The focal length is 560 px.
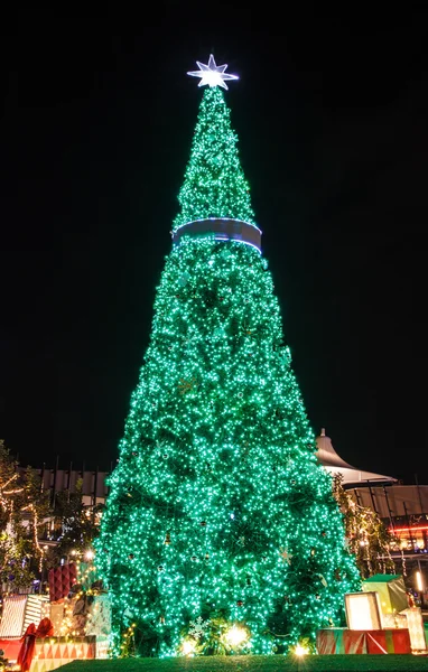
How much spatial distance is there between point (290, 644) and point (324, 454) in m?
18.1

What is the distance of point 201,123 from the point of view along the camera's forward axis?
13.0m

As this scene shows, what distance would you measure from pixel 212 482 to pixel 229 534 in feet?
2.91

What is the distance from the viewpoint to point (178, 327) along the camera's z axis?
432 inches

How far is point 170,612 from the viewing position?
8812 mm

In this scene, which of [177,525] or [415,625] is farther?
[177,525]

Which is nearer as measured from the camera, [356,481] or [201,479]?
[201,479]

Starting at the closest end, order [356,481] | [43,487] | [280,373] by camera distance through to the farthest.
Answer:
[280,373] < [356,481] < [43,487]

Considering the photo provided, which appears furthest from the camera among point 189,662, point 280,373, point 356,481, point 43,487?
point 43,487

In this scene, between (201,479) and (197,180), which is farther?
(197,180)

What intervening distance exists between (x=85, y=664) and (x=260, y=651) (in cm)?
344

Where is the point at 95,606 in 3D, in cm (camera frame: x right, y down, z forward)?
(-198, 453, 940)

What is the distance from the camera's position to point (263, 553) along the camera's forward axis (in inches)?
360

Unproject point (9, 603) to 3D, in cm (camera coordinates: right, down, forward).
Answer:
(-384, 502, 1055)

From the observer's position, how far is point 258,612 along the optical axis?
8.78m

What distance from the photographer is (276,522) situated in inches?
373

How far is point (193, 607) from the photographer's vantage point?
8781 mm

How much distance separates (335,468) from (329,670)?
2132cm

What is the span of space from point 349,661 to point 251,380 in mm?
5216

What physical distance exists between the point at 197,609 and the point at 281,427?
11.0 feet

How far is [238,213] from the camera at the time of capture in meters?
12.1

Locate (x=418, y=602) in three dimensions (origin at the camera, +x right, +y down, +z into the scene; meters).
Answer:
(8.09, 10.53, 22.20)

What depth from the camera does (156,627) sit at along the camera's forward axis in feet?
29.5
